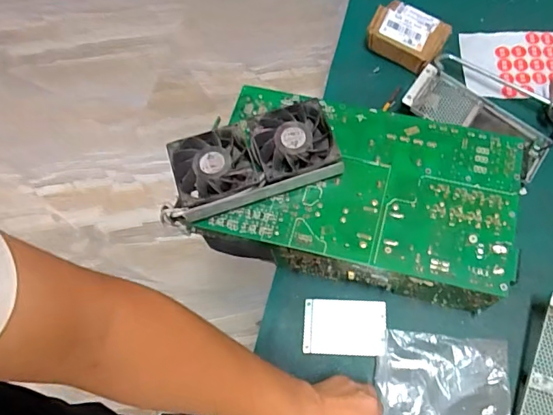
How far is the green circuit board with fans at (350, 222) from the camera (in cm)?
60.4
